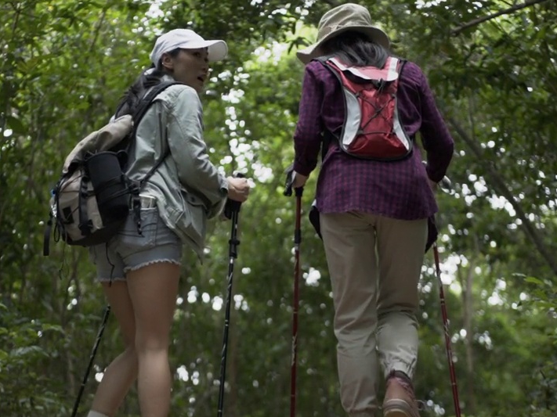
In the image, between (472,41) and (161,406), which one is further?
(472,41)

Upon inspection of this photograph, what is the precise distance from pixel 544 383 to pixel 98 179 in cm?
350

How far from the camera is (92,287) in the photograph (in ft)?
31.1

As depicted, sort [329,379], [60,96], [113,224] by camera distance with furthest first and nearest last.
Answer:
1. [329,379]
2. [60,96]
3. [113,224]

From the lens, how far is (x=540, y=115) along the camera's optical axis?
7.07 meters

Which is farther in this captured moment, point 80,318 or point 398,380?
point 80,318

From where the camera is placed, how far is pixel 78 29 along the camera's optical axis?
6.82 meters

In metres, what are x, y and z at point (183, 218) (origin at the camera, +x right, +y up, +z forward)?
(-0.41, -0.04, 4.24)

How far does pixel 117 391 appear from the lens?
449cm

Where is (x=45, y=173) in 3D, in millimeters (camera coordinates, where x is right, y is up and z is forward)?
(-1761, 266, 7256)

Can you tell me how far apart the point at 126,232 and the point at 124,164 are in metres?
0.35

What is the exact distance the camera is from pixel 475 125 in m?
10.1

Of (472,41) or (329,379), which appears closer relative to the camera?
(472,41)

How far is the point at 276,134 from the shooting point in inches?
475

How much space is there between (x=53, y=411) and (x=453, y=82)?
381cm

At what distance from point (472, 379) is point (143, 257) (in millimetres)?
12782

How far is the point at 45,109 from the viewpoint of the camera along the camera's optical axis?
6890 millimetres

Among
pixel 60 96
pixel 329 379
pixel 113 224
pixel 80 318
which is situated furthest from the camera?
pixel 329 379

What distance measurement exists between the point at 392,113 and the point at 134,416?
6376 mm

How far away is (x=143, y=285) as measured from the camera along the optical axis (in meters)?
4.19

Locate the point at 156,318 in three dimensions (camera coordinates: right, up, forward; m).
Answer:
(-0.53, -0.48, 4.21)

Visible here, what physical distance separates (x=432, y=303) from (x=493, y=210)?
4.29 m

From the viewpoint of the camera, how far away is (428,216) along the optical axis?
15.2 ft
